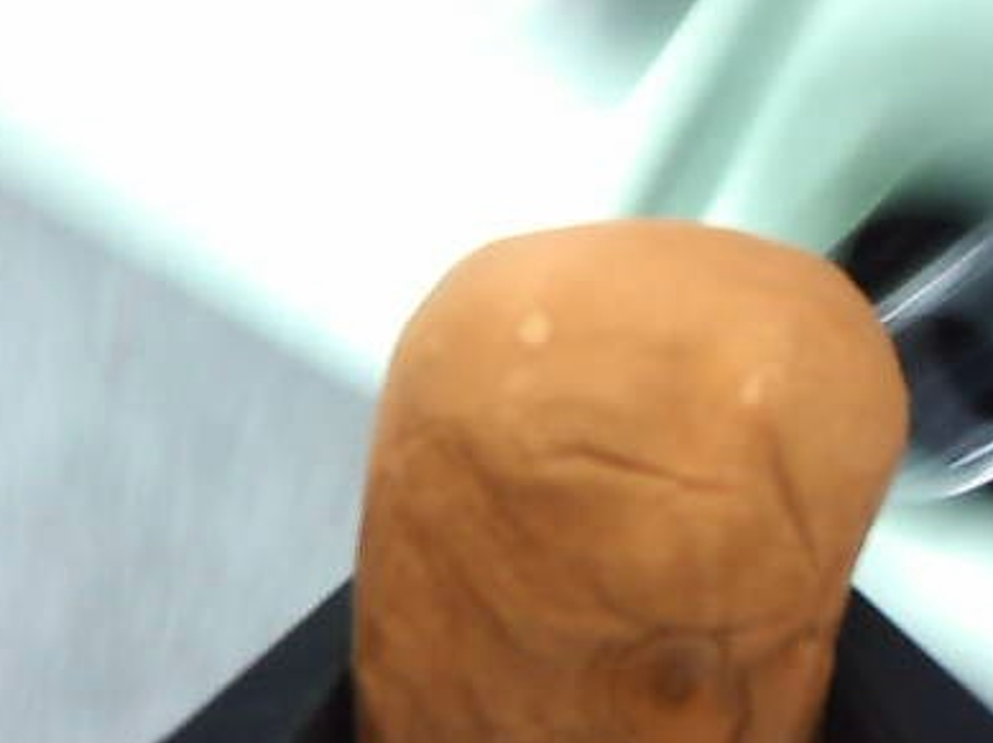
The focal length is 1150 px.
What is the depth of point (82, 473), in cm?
28.8
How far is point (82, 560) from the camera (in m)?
0.29
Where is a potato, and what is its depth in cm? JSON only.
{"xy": [619, 578], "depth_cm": 8.9}
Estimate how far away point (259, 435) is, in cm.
27.6
